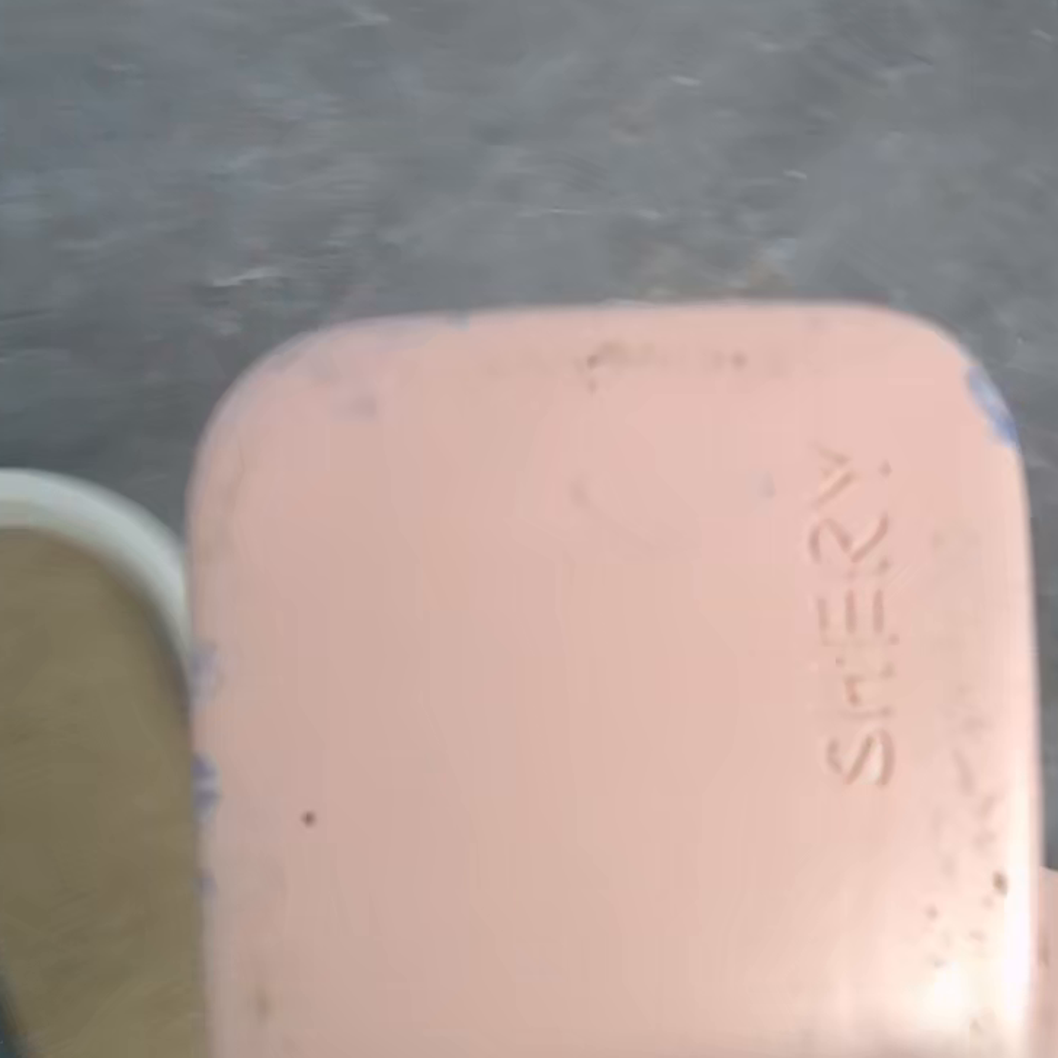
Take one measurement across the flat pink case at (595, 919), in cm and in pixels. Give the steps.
Physical size ≈ 5.9 cm
Edge pixels: (210, 932), (1046, 904)
Size in pixels = sqrt((1046 - 210)^2 + (932 - 904)^2) = 836 px
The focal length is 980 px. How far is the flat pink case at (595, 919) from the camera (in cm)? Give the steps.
Distance from the camera = focal length * physical size / size in pixels = 980 * 5.9 / 836 = 6.9 cm
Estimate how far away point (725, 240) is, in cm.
44.1
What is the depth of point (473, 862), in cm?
6.7
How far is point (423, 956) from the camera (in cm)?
6.6
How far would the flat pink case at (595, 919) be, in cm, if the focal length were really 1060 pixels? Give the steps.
Distance from the camera = focal length * physical size / size in pixels = 1060 * 5.9 / 836 = 7.5 cm
